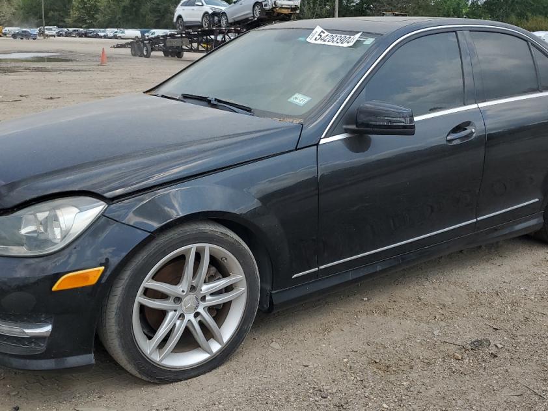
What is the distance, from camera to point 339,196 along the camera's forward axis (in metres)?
3.50

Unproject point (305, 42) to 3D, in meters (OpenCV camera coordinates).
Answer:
(0.19, -0.98, 4.12)

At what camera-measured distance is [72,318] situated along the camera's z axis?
2.81m

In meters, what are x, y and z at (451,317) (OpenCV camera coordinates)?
(1.00, 0.63, 3.90)

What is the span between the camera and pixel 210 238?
10.1ft

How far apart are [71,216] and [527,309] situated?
266cm

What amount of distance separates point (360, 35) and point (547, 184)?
1749 millimetres

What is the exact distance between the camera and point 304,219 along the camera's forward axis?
339 cm

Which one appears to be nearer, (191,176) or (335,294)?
(191,176)

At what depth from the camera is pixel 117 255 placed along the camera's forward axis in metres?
2.82

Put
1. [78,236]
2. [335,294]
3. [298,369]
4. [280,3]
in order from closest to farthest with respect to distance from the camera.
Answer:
1. [78,236]
2. [298,369]
3. [335,294]
4. [280,3]

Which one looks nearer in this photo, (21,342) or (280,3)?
(21,342)

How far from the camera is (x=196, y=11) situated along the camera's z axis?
31844 mm

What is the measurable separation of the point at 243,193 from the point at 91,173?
68 centimetres

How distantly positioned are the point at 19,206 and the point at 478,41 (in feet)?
9.76

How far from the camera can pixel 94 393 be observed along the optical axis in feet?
10.1

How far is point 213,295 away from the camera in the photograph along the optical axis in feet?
10.5

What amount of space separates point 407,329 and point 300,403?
96 cm

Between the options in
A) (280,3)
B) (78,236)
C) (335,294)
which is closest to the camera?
(78,236)

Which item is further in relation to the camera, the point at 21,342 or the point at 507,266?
the point at 507,266

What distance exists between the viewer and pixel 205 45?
102ft

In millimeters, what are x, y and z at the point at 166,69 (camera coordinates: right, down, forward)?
(-3604, -4574, 23330)

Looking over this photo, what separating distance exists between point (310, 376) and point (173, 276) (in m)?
0.79
